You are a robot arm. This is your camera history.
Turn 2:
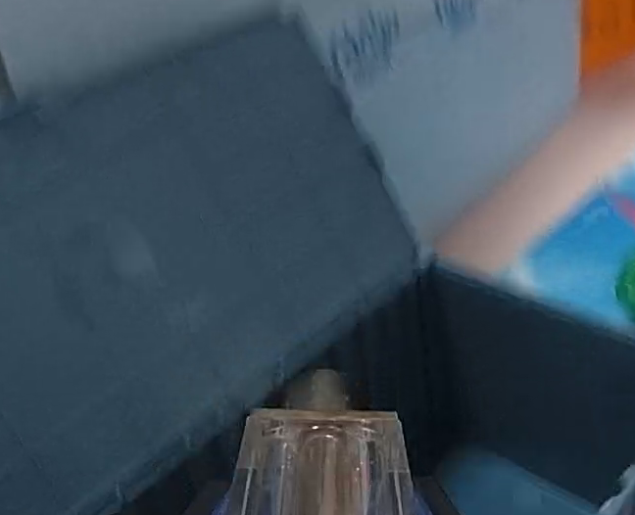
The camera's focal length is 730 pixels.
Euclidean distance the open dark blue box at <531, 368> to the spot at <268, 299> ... 94 mm
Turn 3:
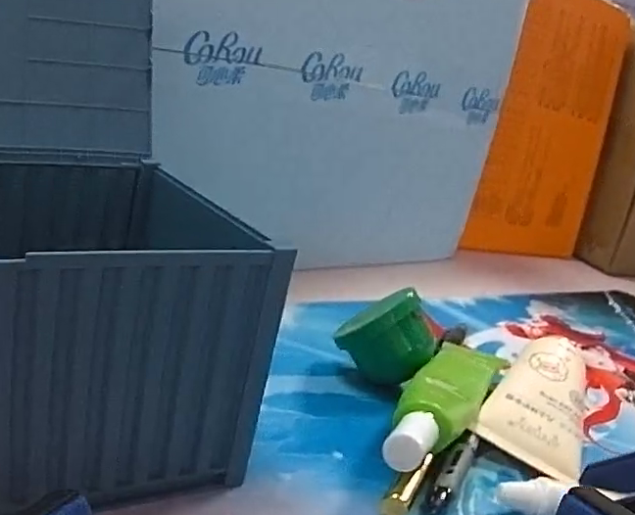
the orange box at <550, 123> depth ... 692 mm
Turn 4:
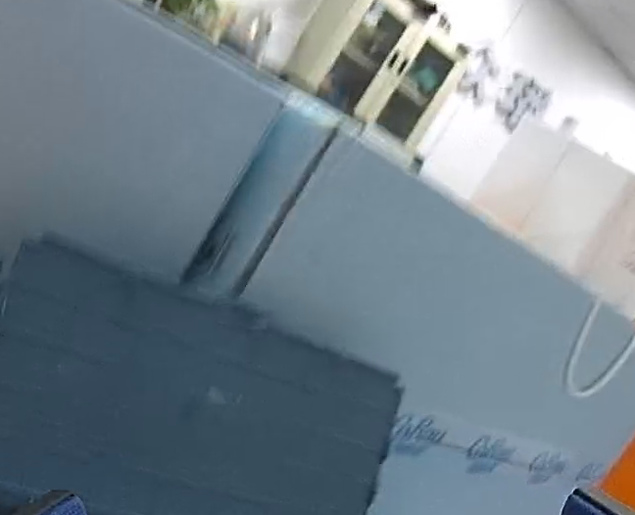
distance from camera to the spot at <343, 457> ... 342 mm
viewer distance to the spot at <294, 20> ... 3949 mm
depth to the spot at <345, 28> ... 3739 mm
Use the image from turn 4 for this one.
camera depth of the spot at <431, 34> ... 3949 mm
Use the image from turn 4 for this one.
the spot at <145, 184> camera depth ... 315 mm
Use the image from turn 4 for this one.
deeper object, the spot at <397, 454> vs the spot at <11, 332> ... The spot at <397, 454>
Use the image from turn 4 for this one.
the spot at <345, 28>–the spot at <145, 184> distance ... 3628 mm
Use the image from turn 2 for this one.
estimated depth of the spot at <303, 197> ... 227 mm
